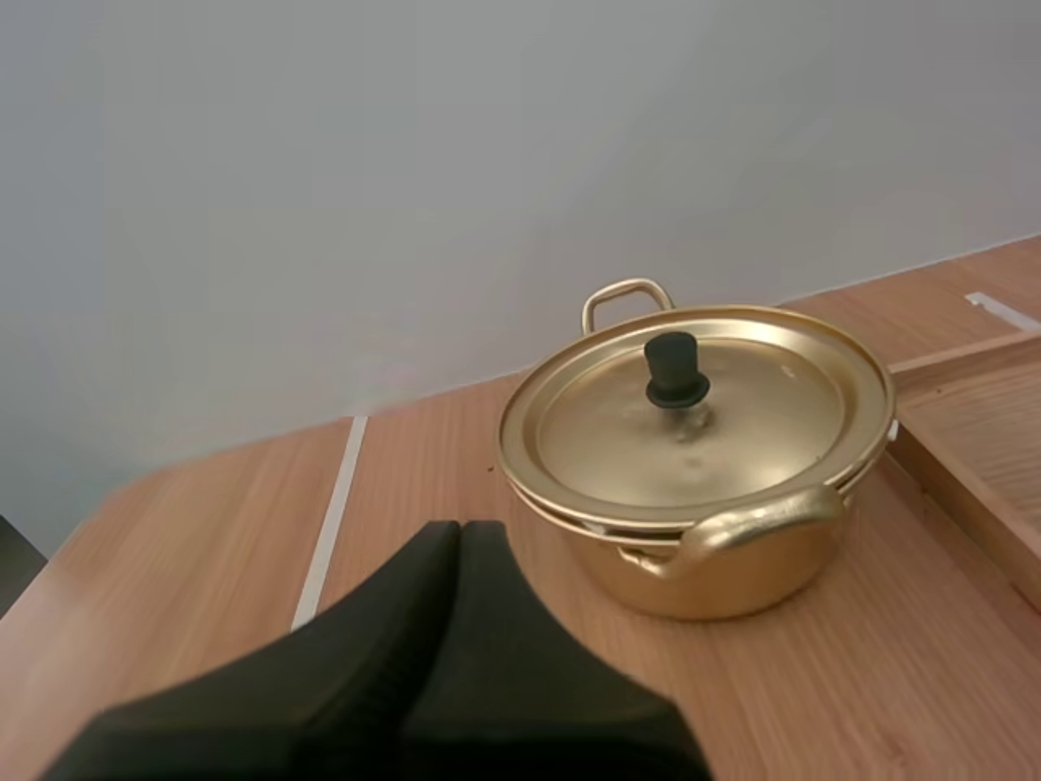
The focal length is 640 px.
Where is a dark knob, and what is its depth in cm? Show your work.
Location: (677, 386)
Opposite edges: (675, 332), (679, 407)
Size in the image = sqrt((679 - 675)**2 + (407 - 332)**2) = 75 px
Physical size ~ 3.2 cm
Distance = focal length * physical size / size in the image = 640 * 3.2 / 75 = 27.3 cm
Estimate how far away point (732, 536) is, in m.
0.19
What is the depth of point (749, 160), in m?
0.43
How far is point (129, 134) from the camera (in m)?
0.39
